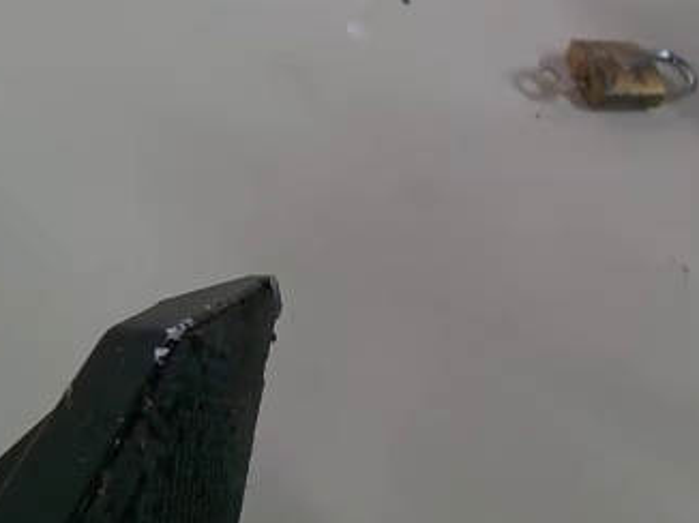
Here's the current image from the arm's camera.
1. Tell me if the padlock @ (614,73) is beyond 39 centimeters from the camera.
No
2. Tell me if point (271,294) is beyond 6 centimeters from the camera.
Yes
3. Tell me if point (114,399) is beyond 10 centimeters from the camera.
No
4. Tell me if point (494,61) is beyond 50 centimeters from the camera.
No
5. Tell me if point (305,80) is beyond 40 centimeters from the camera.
No
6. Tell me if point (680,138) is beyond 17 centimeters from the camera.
Yes
